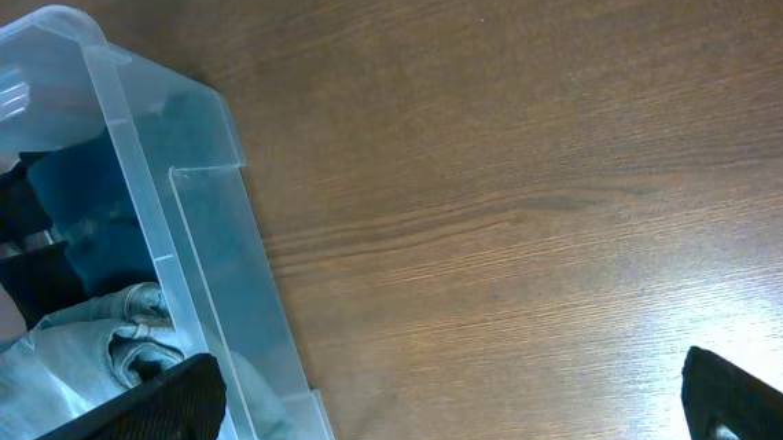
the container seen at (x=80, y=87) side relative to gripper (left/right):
Left.
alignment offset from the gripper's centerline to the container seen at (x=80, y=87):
Left: 25.3 cm; up: 2.4 cm.
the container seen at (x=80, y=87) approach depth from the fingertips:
24.8 cm.
